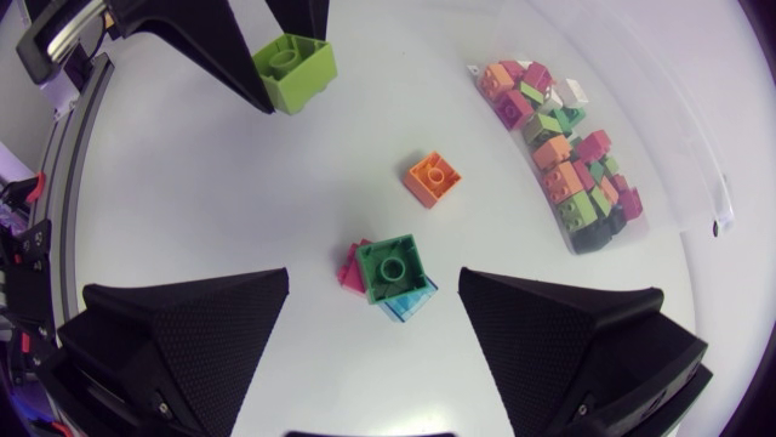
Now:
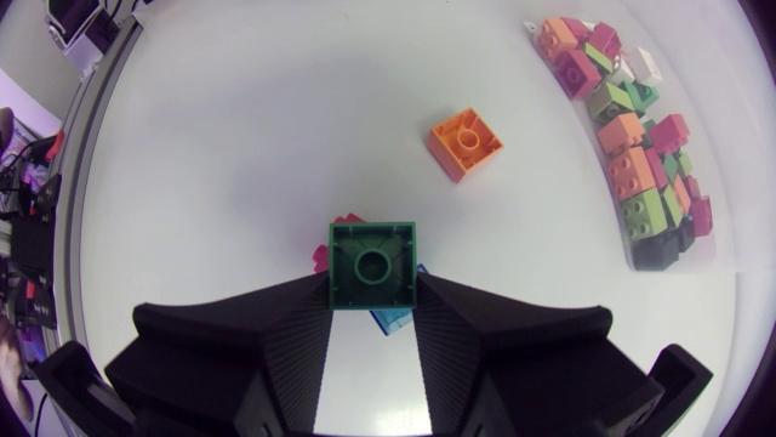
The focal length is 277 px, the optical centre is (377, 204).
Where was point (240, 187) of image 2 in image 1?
[254, 229]
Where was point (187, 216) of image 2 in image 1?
[203, 259]
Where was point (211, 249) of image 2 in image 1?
hidden
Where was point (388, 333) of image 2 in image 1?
[404, 319]
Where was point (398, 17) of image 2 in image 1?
[365, 71]
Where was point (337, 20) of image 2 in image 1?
hidden
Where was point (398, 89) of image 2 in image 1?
[374, 138]
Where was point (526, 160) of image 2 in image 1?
[478, 185]
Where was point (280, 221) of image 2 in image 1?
[296, 254]
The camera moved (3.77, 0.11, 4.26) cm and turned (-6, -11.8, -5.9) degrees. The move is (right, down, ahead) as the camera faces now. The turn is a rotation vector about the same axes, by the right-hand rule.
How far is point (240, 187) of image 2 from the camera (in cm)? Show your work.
Match in image 1: (254, 229)
Lens distortion: too large to triangulate
Depth by eye ≈ 16.4 cm
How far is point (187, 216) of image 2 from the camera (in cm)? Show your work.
Match in image 1: (203, 259)
Lens distortion: too large to triangulate
Depth by eye ≈ 15.9 cm
